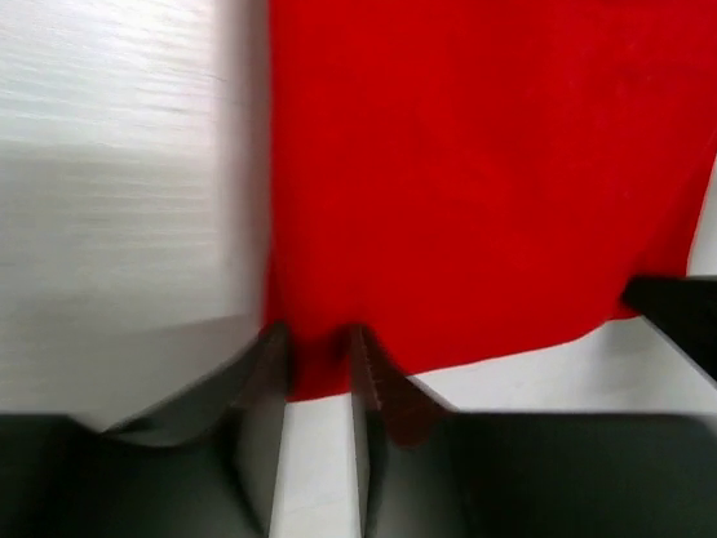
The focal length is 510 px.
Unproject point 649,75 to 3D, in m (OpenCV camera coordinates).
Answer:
(0.122, -0.081, 0.218)

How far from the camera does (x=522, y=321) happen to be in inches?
9.12

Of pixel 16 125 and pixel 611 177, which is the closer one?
pixel 16 125

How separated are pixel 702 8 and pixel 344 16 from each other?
0.174 metres

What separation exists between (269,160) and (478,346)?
0.127 metres

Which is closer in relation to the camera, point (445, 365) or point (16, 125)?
point (16, 125)

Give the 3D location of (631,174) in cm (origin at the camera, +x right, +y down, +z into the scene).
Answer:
(12.3, -4.3, 23.4)

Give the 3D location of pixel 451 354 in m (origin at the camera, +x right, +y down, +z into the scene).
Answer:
(0.039, 0.036, 0.214)

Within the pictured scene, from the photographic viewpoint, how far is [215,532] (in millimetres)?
64

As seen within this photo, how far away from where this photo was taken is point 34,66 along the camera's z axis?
10.7 cm

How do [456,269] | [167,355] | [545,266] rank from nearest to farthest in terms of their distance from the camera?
1. [167,355]
2. [456,269]
3. [545,266]

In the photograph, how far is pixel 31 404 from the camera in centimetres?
13.0

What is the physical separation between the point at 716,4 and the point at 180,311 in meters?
0.254

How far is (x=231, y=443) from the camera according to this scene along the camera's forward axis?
7.1 centimetres

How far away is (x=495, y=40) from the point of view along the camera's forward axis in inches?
6.58

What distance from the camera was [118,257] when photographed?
0.130 meters

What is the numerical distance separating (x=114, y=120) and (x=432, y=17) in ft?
0.313

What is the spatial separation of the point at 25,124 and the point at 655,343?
13.73 inches

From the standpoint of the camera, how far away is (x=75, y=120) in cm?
11.5

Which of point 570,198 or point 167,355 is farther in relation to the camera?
point 570,198

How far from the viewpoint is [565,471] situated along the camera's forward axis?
1.26 inches

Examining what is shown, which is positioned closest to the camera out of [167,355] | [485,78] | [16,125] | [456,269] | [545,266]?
[16,125]

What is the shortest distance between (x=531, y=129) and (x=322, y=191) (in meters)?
0.088
